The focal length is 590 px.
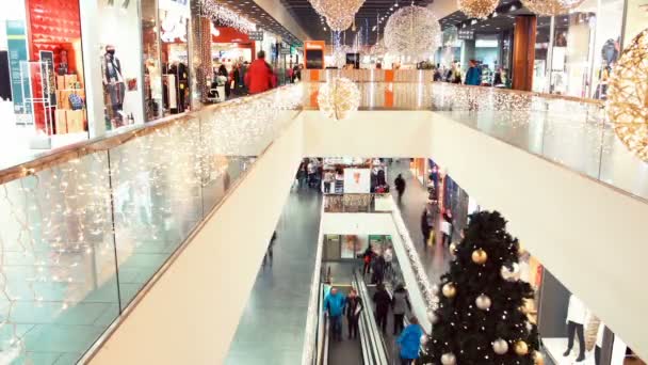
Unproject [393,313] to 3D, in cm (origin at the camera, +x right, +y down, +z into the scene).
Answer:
(200, 374, 1694)

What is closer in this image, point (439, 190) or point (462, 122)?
point (462, 122)

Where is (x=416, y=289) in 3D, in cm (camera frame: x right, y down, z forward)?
(235, 272, 1505)

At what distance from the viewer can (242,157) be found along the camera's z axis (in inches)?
247

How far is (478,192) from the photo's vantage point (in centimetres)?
1023

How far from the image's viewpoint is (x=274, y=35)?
88.9ft

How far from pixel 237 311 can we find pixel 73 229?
11.3 feet

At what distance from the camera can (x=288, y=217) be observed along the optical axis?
2006cm

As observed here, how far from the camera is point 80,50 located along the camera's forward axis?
8.21m

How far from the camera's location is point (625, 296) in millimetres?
4965

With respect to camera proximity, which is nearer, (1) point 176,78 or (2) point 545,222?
(2) point 545,222

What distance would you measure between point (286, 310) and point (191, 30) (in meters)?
6.12

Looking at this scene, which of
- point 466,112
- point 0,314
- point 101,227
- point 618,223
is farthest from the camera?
point 466,112

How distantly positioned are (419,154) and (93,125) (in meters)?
9.25

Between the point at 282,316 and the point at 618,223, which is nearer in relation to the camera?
the point at 618,223

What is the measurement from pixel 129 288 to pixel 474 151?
28.2 feet

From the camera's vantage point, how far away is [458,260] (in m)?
4.70

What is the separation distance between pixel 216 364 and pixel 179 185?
1.57 metres

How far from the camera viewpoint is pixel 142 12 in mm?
9594

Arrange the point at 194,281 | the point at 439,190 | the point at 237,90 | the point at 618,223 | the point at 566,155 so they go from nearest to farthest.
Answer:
the point at 194,281
the point at 618,223
the point at 566,155
the point at 237,90
the point at 439,190

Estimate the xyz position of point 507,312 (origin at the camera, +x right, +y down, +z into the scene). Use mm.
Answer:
(1415, 997, 4555)

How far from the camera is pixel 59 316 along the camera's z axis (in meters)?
2.43

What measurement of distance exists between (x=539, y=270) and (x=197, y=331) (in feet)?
29.5
